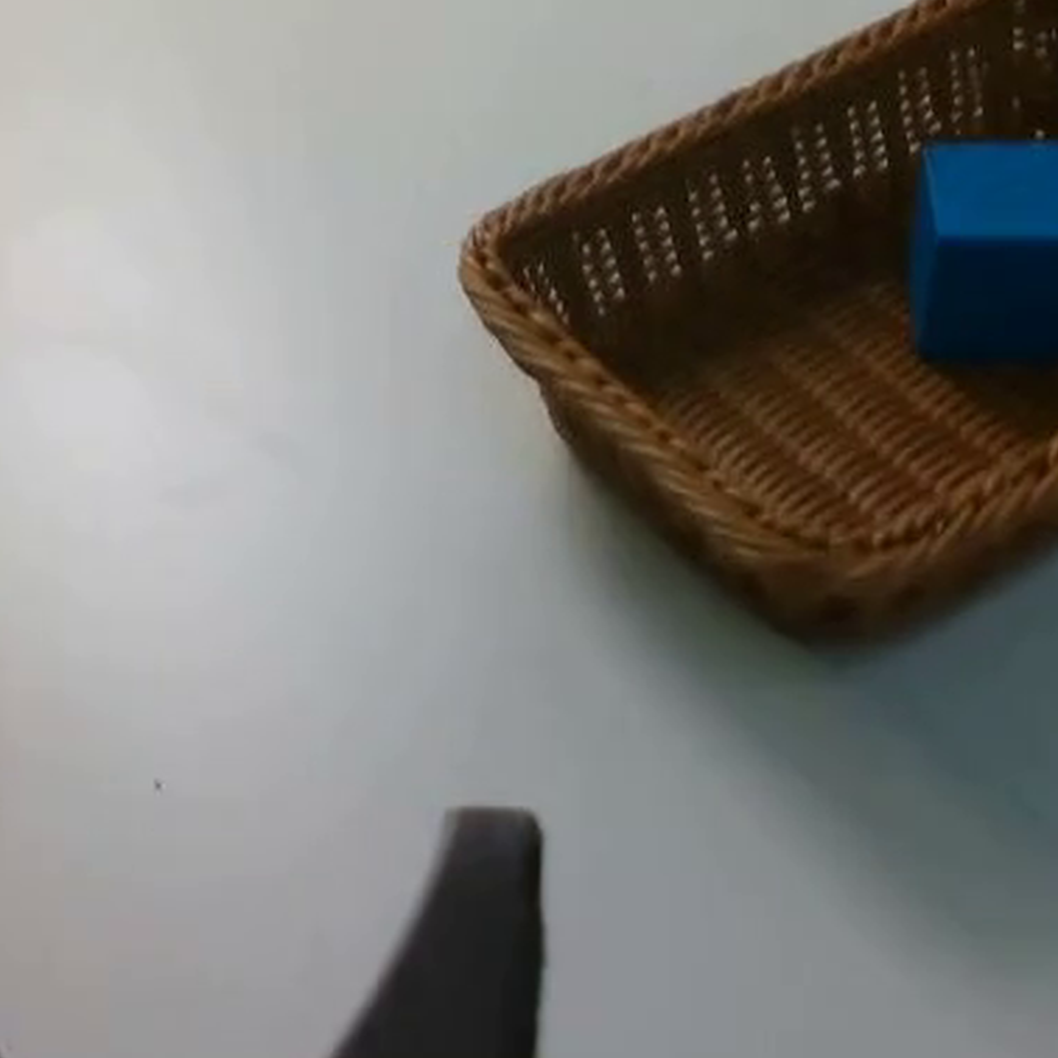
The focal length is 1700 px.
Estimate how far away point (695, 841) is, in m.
0.467
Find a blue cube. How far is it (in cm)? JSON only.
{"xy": [1006, 242], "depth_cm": 53.5}
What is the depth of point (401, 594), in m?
0.534
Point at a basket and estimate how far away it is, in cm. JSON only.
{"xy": [695, 292], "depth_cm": 60.1}
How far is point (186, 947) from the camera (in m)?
0.456
